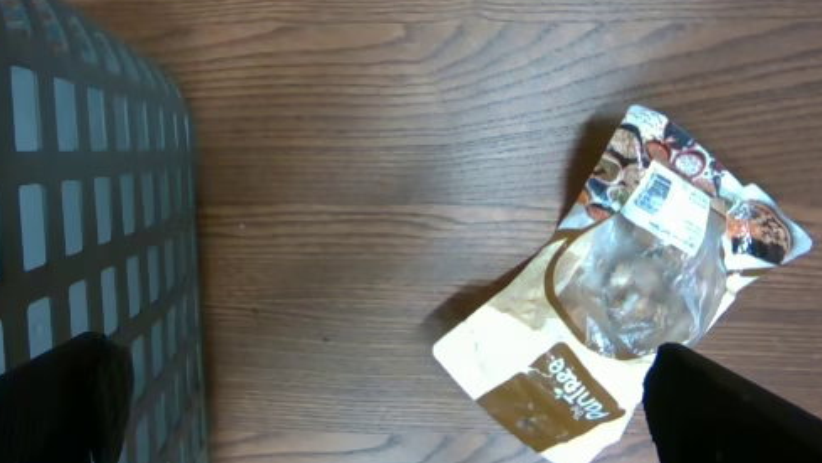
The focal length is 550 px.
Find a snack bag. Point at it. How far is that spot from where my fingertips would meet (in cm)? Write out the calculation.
Where the fingertips would meet: at (376, 366), depth ~ 9.5 cm
Snack bag: at (673, 233), depth ~ 32.3 cm
Forward = object depth - fingertip depth = 32.3 - 9.5 = 22.8 cm
Right of the fingertips ~ 17.4 cm
Down from the fingertips ~ 0.2 cm
Straight-line distance = sqrt(forward**2 + right**2 + down**2) = sqrt(22.8**2 + 17.4**2 + 0.2**2) = 28.7 cm
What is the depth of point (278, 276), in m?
0.382
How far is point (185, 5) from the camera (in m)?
0.376
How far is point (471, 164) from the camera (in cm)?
37.2
